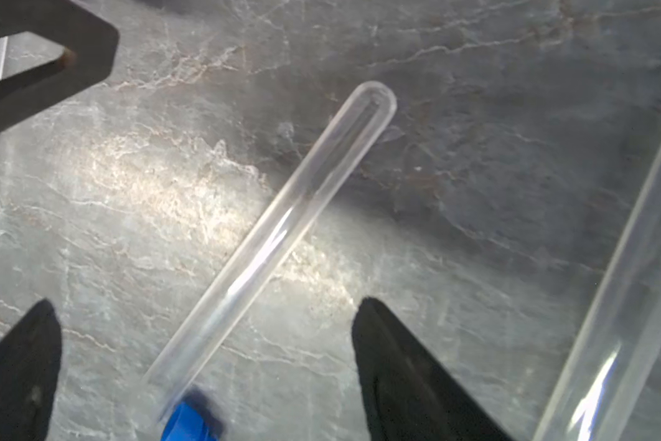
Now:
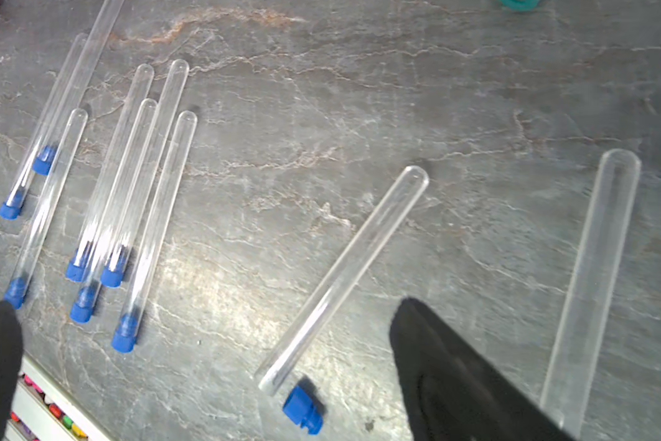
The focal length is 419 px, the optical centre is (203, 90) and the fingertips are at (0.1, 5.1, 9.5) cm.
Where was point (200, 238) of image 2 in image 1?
[35, 200]
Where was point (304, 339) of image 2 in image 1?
[201, 345]
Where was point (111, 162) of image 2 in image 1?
out of view
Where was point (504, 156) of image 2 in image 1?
[520, 48]
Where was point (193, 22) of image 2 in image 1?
out of view
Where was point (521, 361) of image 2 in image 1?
[511, 370]
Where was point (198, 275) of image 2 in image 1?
[38, 252]
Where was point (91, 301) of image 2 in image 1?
out of view
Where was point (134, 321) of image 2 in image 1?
out of view
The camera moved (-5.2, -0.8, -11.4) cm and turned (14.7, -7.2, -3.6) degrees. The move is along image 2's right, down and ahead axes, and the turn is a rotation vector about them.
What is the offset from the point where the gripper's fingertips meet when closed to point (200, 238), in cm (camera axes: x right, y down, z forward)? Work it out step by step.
Same point in image 1: (35, 200)
Lens distortion: small
Without the rotation = (35, 200) rotated by (-14.7, 7.2, 3.6) degrees = (70, 308)
Parallax in x = 70 - 200 = -130 px
Pixels from centre = 70 - 203 = -133 px
Depth = (focal length * move right - pixels from centre * move ahead) / parallax = (419 * (-5.2) - (-133) * (-11.4)) / (-130) = (-2178.8 - 1516.2) / (-130) = -3695 / (-130) = 28.4 cm
Right of the camera ≈ -0.3 cm
Down from the camera ≈ 9.4 cm
Offset = (right, down, depth) - fingertips = (-0.3, 9.4, 28.4) - (0.1, 5.1, 9.5) = (-0.4, 4.3, 18.9) cm
Is that point where the fingertips would close? no
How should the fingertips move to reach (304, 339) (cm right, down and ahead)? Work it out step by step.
Same point in image 1: (201, 345)
Lens distortion: small
Without the rotation = (201, 345) rotated by (-14.7, 7.2, 3.6) degrees = (236, 527)
Parallax in y = 527 - 339 = 188 px
Pixels from centre = 527 - 90 = 437 px
Depth = (focal length * move down - pixels from centre * move ahead) / parallax = (419 * (-0.8) - 437 * (-11.4)) / 188 = (-335.2 - (-4981.8)) / 188 = 4646.6 / 188 = 24.7 cm
Right of the camera ≈ 5.9 cm
Down from the camera ≈ 13.7 cm
Offset = (right, down, depth) - fingertips = (5.9, 13.7, 24.7) - (0.1, 5.1, 9.5) = (5.8, 8.6, 15.2) cm
Is that point where the fingertips would close? no
